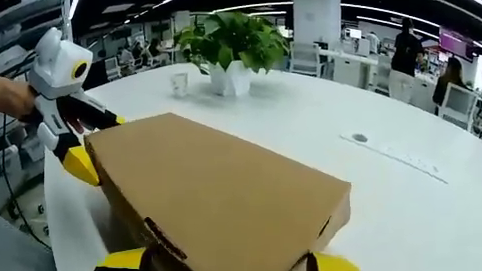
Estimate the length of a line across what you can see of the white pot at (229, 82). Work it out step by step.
Actual span ≈ 13.7 cm
Edges: (211, 81), (250, 76)
Apparent span = sqrt((250 - 211)^2 + (81 - 76)^2) = 39 px
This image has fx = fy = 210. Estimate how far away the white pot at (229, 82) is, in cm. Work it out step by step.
Depth = focal length * actual span / apparent span = 210 * 13.7 / 39 = 73.8 cm
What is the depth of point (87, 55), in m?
0.204
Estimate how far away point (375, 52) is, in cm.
396.9
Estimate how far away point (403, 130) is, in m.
0.457
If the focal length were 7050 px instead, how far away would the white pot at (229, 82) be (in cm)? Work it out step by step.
Depth = focal length * actual span / apparent span = 7050 * 13.7 / 39 = 2476.5 cm
